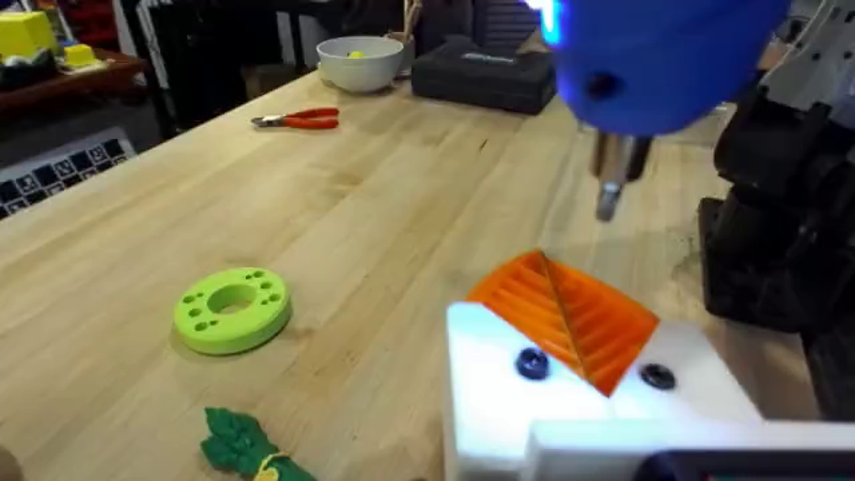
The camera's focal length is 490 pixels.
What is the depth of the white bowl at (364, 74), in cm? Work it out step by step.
Actual size ≈ 13.8 cm
Edge pixels: (319, 64), (400, 64)
Size in pixels = 400 - 319 = 81 px
Depth = focal length * actual size / size in pixels = 490 * 13.8 / 81 = 83.5 cm
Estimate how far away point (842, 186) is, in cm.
35.2
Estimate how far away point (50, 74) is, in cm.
126.6
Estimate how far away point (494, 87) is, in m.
0.783
